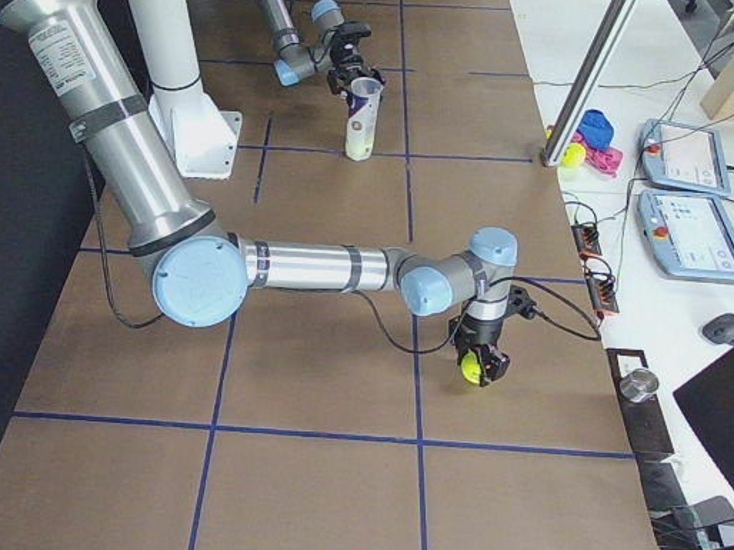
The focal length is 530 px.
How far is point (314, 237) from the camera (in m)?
1.293
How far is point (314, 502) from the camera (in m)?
0.946
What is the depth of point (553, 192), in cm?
139.2
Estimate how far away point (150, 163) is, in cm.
61.4
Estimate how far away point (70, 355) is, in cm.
111.4
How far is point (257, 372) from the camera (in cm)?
108.9
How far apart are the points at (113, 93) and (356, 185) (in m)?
0.887
